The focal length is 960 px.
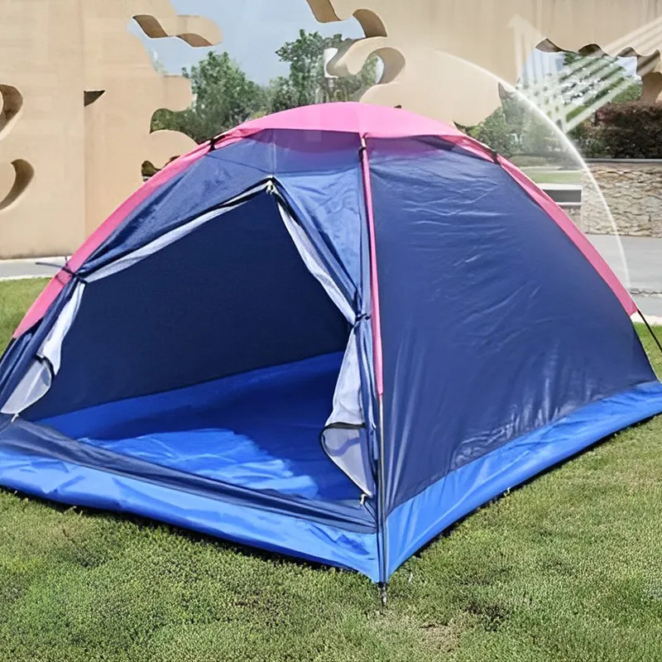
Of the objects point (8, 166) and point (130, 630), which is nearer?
point (130, 630)

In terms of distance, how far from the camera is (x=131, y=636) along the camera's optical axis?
2.61 m

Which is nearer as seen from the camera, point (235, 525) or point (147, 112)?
point (235, 525)

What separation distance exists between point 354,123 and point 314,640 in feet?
6.43

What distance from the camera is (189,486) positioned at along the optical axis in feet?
11.2

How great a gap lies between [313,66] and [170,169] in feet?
106

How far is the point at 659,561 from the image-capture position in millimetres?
3080

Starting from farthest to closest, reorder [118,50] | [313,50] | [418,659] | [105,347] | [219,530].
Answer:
1. [313,50]
2. [118,50]
3. [105,347]
4. [219,530]
5. [418,659]

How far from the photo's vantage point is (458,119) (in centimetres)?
1225

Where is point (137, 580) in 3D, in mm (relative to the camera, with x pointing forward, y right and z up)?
(2910, -583, -753)

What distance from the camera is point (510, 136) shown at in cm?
2223

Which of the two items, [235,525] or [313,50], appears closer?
[235,525]

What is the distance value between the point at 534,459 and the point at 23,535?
6.33ft

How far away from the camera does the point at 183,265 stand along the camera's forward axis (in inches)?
179

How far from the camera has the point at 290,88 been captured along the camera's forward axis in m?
34.6

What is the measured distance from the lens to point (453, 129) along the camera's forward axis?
4070mm

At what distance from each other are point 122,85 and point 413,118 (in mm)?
7504

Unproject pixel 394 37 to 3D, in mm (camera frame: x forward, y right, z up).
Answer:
(11930, 783, 3627)

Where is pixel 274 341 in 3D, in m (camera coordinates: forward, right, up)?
(5.24, -0.31, -0.06)

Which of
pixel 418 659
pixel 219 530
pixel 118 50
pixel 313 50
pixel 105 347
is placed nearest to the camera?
pixel 418 659

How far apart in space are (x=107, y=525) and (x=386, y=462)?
990mm

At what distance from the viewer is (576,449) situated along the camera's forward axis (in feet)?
13.2

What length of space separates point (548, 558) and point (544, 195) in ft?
6.27
